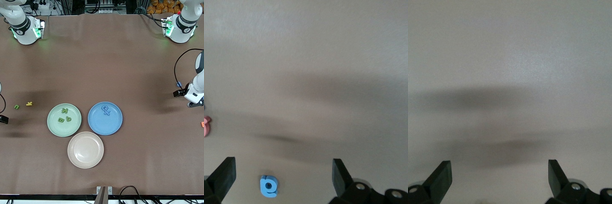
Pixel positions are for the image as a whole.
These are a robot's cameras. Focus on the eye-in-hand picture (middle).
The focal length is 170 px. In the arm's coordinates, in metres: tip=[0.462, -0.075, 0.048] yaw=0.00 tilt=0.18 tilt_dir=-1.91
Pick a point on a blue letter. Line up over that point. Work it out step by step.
Blue letter: at (268, 186)
Where the gripper would land: (289, 140)
Gap right in the picture ≈ -0.032 m
Gap up in the picture ≈ -0.076 m
Picture right, in the arm's axes = (cos(yaw), sin(yaw)) = (cos(0.00), sin(0.00)) = (1.000, 0.000)
Picture up, in the arm's axes = (-sin(yaw), cos(yaw)) = (0.000, 1.000)
Move = gap right · picture right + gap up · picture up = -0.032 · (1.000, 0.000) + (-0.076) · (0.000, 1.000) = (-0.032, -0.076) m
Target = tip + move = (0.462, -0.075) + (-0.032, -0.076) = (0.430, -0.151) m
Length of the move = √((-0.032)² + (-0.076)²) = 0.082 m
Lined up before moving (within 0.02 m)? 0.082 ≥ 0.02, so no
